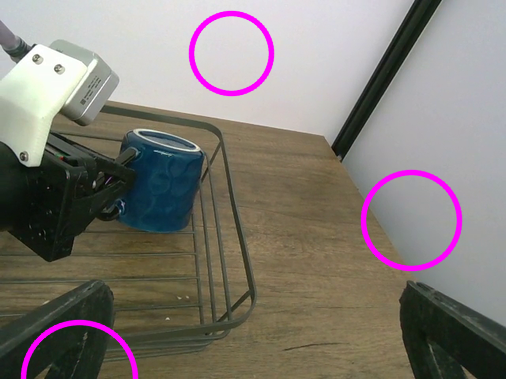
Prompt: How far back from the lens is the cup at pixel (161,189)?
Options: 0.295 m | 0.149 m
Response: 0.295 m

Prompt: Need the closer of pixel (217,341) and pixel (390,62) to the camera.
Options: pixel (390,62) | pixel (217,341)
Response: pixel (217,341)

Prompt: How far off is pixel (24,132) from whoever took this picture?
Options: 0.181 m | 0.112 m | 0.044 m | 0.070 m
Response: 0.181 m

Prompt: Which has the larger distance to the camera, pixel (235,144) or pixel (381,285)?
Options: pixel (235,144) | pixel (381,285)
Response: pixel (235,144)

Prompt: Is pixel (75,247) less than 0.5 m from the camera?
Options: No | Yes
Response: Yes

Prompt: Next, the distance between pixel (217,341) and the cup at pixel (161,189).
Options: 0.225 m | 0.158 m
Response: 0.158 m

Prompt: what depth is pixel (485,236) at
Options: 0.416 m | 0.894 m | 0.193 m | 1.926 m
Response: 0.416 m

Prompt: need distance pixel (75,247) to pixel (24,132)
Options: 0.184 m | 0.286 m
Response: 0.184 m

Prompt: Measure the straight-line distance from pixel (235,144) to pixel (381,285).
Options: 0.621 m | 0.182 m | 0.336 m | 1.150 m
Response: 0.336 m

